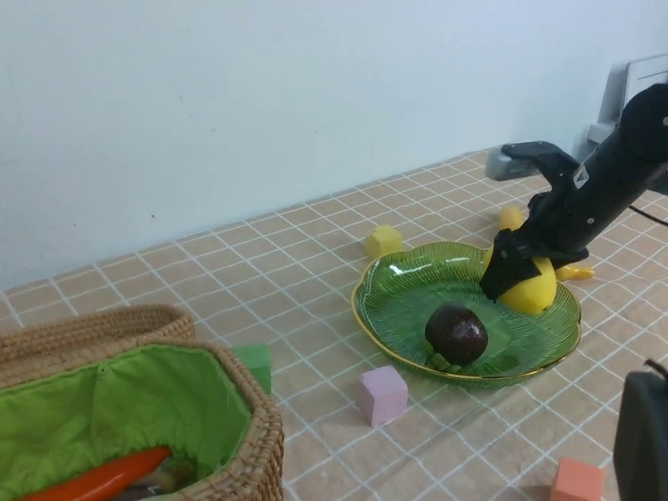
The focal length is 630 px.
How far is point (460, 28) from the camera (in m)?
1.01
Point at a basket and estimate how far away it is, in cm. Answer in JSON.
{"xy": [25, 371], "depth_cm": 42.7}
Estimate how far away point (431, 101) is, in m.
1.04
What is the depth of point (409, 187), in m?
1.05
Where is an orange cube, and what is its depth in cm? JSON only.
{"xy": [579, 477], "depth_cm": 50.6}
